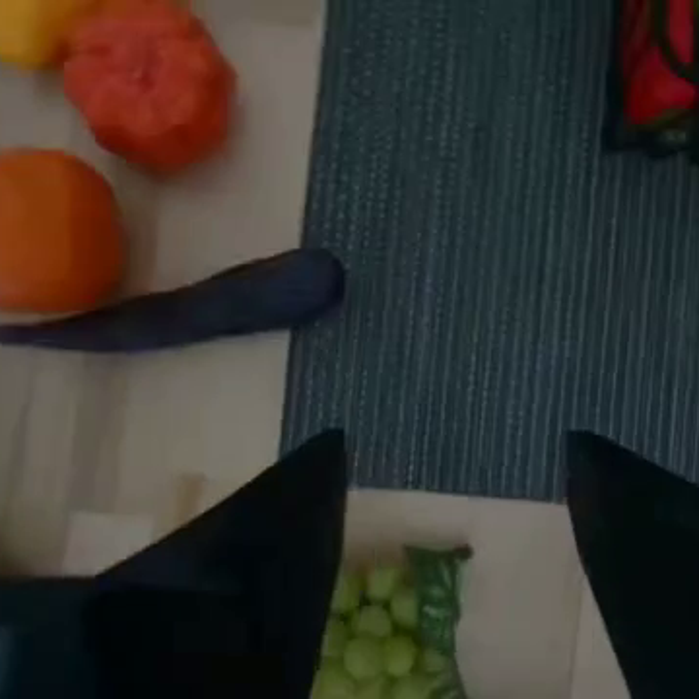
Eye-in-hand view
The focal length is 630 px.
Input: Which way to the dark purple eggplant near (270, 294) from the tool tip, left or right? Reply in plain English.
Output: Confirmed: left.
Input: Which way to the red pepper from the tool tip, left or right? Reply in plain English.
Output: Confirmed: right.
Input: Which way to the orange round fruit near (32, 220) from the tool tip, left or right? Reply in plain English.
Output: Confirmed: left.
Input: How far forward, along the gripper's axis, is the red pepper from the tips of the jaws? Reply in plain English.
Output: 25.1 centimeters more.
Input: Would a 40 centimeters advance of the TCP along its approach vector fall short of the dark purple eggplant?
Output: no
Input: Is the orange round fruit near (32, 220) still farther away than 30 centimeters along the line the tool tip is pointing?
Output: no
